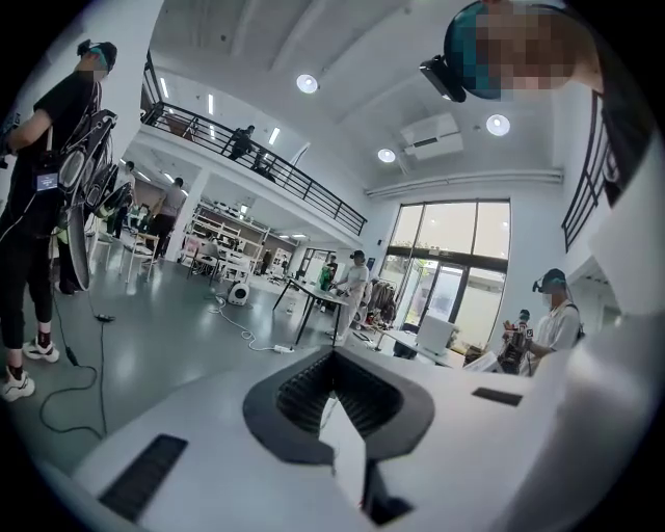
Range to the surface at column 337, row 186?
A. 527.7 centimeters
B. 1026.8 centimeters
A. 527.7 centimeters
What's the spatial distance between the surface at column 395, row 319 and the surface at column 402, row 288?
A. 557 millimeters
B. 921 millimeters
B. 921 millimeters
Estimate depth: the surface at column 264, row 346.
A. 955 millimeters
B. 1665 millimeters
B. 1665 millimeters
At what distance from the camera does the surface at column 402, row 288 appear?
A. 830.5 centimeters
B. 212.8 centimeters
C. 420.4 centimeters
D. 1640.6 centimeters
C. 420.4 centimeters
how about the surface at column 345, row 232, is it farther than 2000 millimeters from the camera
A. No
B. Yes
B. Yes
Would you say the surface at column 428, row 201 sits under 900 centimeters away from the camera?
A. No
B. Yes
B. Yes
